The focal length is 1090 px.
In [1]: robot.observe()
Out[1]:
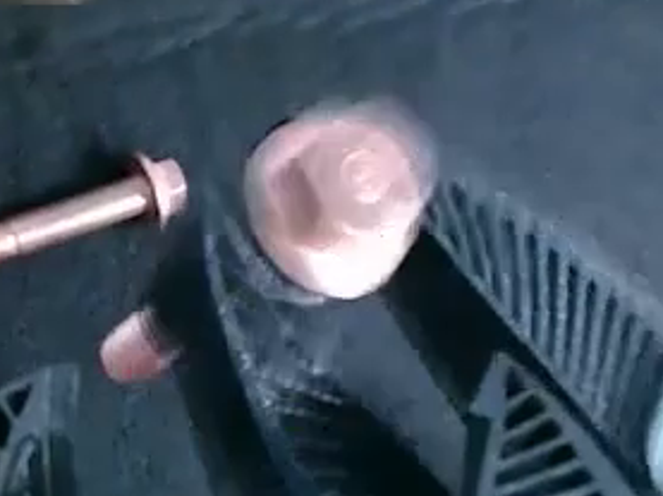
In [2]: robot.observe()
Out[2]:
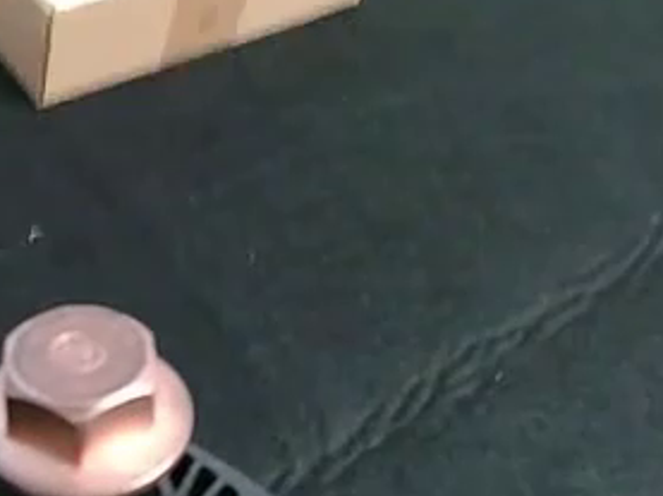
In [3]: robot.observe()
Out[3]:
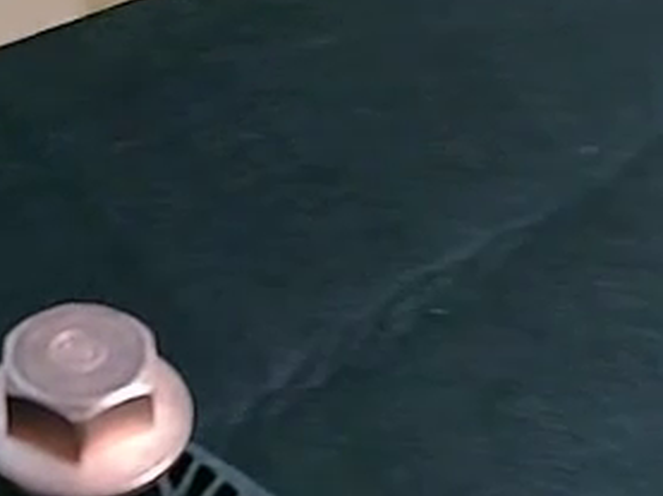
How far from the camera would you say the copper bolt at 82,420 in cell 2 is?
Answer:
10.2 cm
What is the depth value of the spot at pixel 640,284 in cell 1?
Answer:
33.6 cm
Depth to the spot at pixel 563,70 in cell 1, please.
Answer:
33.3 cm
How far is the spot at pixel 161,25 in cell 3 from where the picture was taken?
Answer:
46.5 cm
